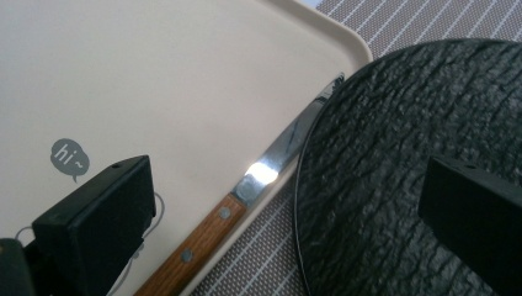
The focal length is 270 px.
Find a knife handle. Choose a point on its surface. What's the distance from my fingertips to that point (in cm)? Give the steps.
Where the fingertips would meet: pixel (281, 163), depth ≈ 11.2 cm
Knife handle: pixel (185, 262), depth ≈ 13.2 cm
Forward = object depth − fingertip depth = 13.2 − 11.2 = 2.0 cm
Right of the fingertips ≈ -4.6 cm
Down from the fingertips ≈ 5.0 cm
Distance = √(forward² + right² + down²) = √(2.0² + (-4.6)² + 5.0²) = 7.1 cm
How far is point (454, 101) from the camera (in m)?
0.15
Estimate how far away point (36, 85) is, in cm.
19.0
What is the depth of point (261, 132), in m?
0.17
